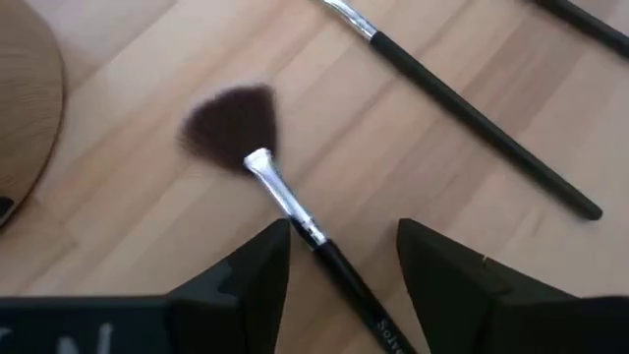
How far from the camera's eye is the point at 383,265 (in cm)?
10.2

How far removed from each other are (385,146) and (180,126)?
0.07 meters

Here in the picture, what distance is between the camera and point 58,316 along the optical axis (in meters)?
0.03

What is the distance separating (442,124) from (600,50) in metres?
0.07

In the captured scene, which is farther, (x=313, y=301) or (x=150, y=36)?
(x=150, y=36)

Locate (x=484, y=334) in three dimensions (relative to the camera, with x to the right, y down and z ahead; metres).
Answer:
(0.032, 0.030, 0.061)

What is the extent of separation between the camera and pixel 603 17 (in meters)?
0.12

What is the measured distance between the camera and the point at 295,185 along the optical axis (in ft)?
0.35

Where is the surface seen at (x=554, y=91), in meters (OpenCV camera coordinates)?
(0.089, -0.033, 0.117)

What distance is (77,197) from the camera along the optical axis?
0.349 ft

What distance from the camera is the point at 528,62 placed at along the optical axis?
0.12 meters

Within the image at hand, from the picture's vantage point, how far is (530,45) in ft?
0.40

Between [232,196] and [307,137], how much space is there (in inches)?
1.29

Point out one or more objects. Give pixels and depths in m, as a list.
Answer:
- fan brush (257, 156): 0.109 m

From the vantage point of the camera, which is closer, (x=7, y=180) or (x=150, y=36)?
(x=7, y=180)

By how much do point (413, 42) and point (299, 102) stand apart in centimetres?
5.0

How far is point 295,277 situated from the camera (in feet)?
0.33
